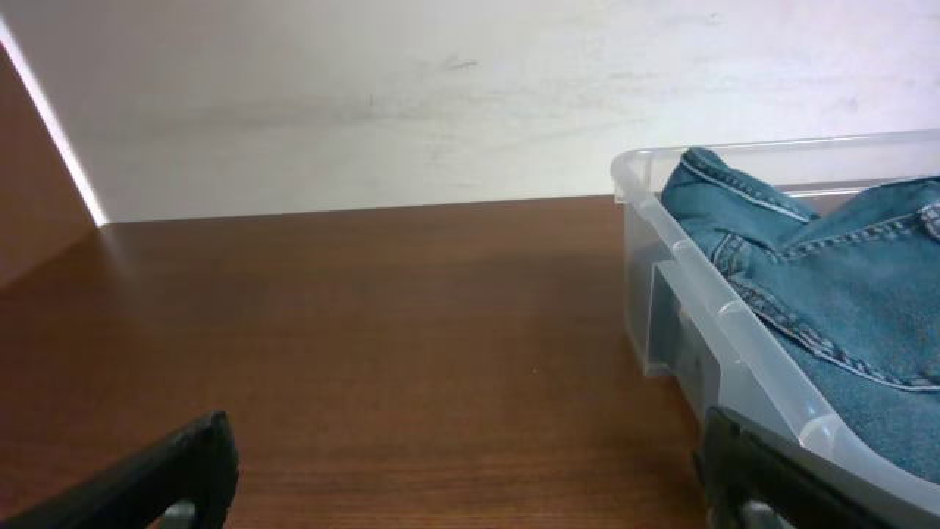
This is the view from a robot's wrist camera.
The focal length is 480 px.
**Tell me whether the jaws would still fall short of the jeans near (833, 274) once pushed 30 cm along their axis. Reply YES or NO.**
NO.

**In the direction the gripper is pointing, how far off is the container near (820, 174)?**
26.4 cm.

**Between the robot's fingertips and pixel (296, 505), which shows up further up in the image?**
The robot's fingertips.

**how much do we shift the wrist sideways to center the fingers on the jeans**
Right by 20.4 cm.

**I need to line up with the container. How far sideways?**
Right by 25.0 cm.

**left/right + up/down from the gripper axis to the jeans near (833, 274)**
Right by 20.4 cm / down by 4.9 cm.

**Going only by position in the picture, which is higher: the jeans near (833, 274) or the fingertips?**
The jeans near (833, 274).

